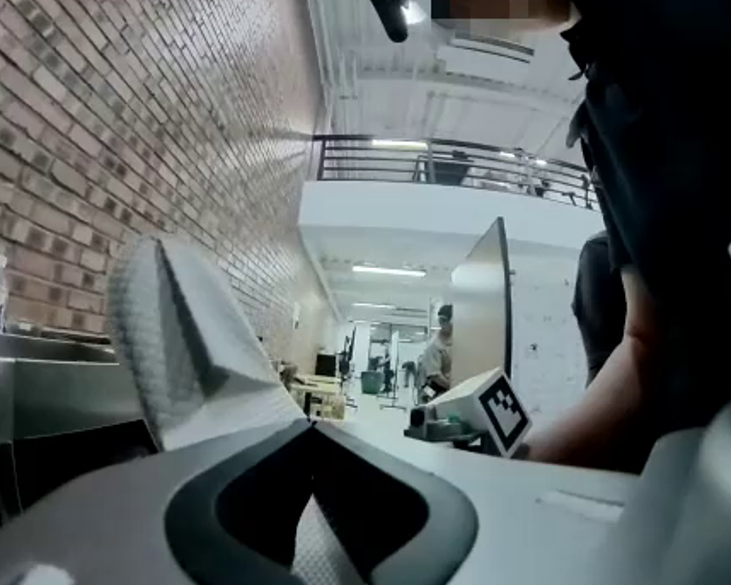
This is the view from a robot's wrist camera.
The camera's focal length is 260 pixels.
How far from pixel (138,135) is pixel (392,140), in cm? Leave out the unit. 340.5
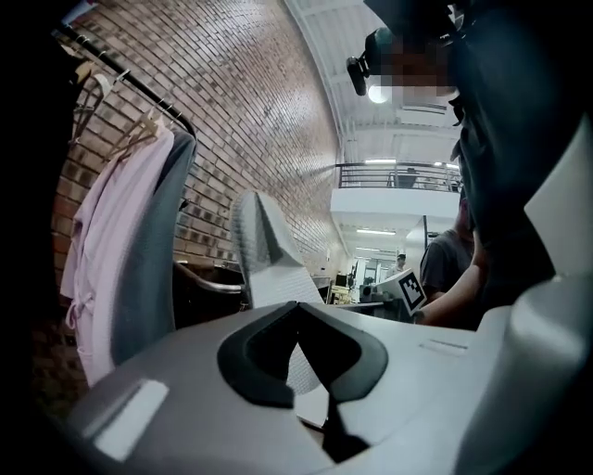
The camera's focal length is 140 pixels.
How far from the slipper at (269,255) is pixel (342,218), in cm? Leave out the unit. 364.4
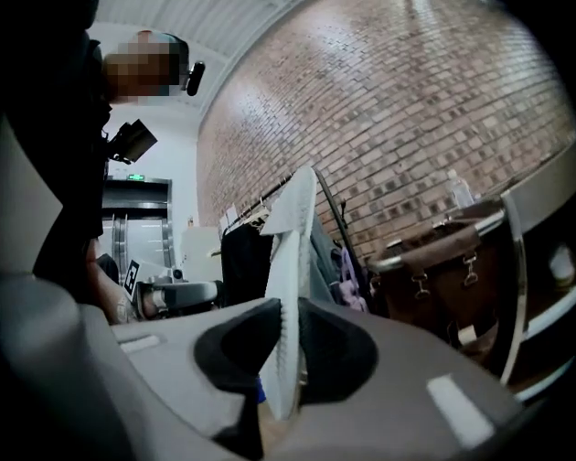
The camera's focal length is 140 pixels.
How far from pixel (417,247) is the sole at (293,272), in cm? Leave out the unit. 65.6
